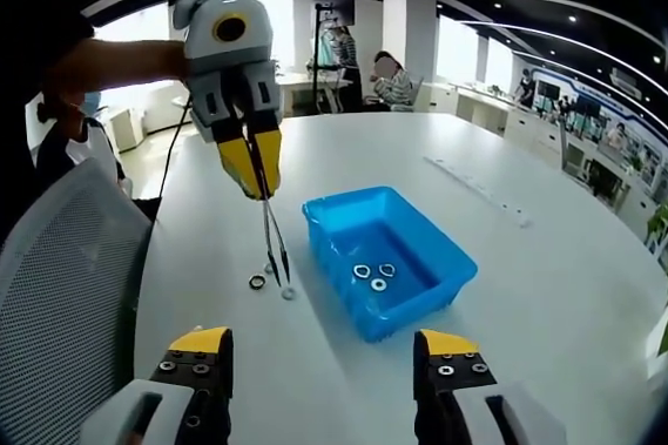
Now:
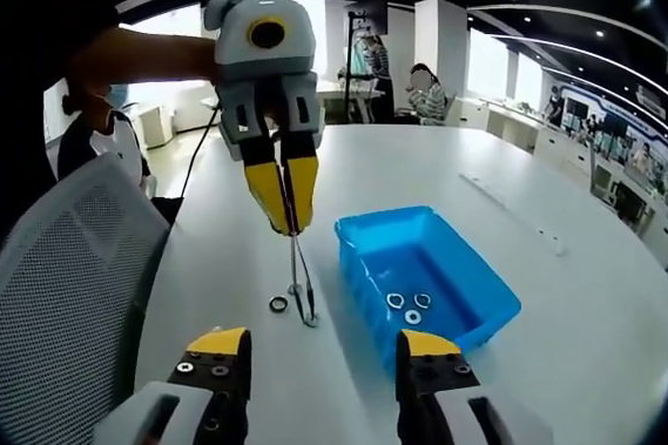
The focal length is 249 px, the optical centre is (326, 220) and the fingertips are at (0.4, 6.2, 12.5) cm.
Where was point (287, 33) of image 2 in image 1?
[247, 27]
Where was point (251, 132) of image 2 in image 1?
[221, 115]
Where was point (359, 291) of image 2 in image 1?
[328, 264]
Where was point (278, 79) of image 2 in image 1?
[241, 67]
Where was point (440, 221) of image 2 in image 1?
[400, 198]
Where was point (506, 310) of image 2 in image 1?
[463, 272]
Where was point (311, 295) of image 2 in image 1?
[286, 272]
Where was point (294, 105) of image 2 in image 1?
[256, 89]
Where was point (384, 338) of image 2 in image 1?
[353, 303]
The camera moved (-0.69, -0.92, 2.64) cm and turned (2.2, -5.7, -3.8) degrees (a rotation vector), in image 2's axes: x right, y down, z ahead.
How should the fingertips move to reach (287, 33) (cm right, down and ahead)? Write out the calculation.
Same point in image 1: (247, 27)
Lens distortion: too large to triangulate
Estimated depth ≈ 13.6 cm
Right of the camera ≈ -2.8 cm
Down from the camera ≈ -13.1 cm
From the fingertips = (right, down, depth) - fingertips = (-2.8, -13.1, 13.6) - (0.4, 6.2, 12.5) = (-3.2, -19.3, 1.1) cm
Between the fingers? no
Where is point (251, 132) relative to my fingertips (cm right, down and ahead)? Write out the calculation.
Same point in image 1: (221, 115)
Lens distortion: too large to triangulate
Estimated depth ≈ 15.7 cm
Right of the camera ≈ -5.1 cm
Down from the camera ≈ -6.1 cm
From the fingertips = (right, down, depth) - fingertips = (-5.1, -6.1, 15.7) - (0.4, 6.2, 12.5) = (-5.5, -12.3, 3.2) cm
Between the fingers? no
